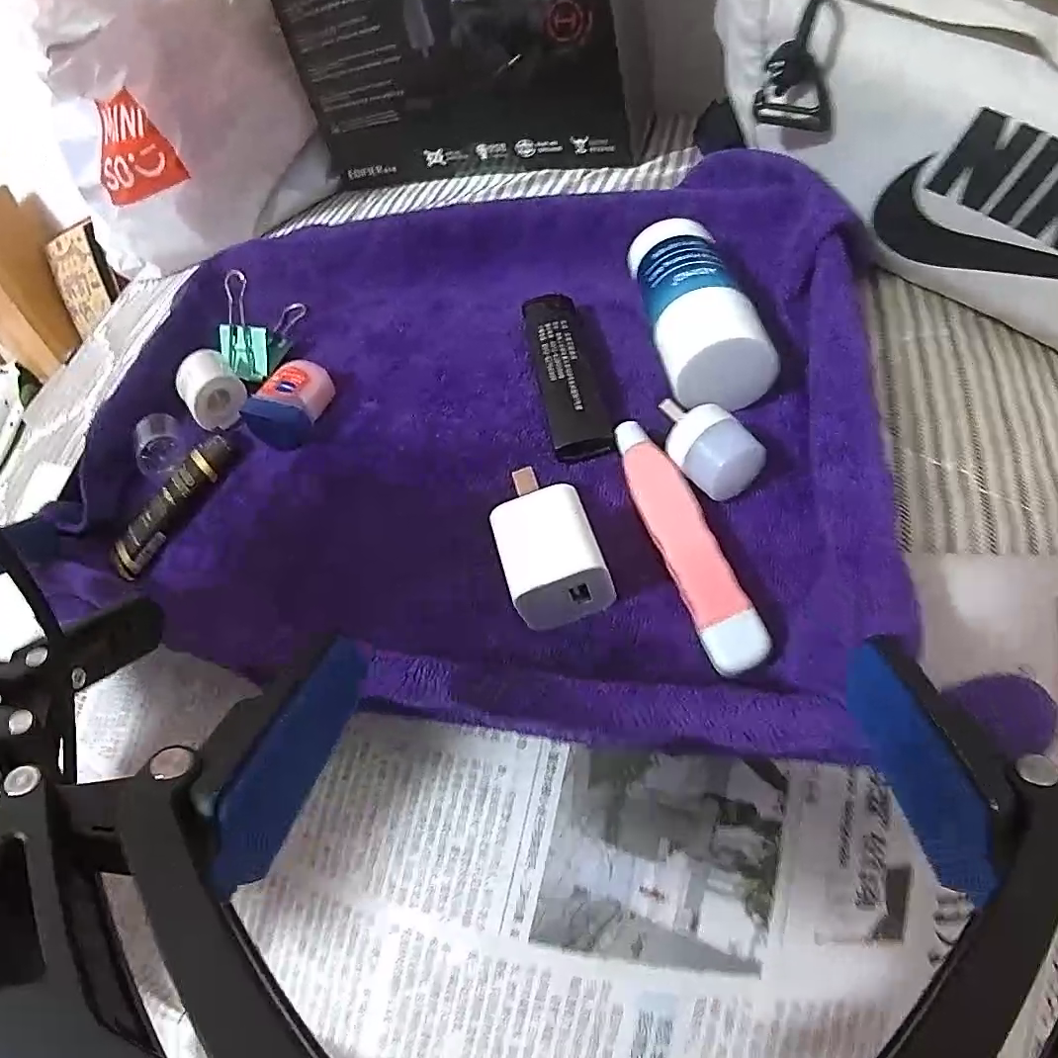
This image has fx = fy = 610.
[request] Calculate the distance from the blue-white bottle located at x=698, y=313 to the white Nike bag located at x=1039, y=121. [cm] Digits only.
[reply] 14.9
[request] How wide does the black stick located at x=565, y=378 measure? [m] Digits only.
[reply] 0.022
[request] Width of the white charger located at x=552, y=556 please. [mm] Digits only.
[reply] 26
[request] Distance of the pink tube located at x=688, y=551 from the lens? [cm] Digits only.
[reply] 16.7
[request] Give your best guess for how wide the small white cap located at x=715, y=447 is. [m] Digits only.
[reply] 0.029
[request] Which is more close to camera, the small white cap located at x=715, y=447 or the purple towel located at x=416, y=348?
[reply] small white cap
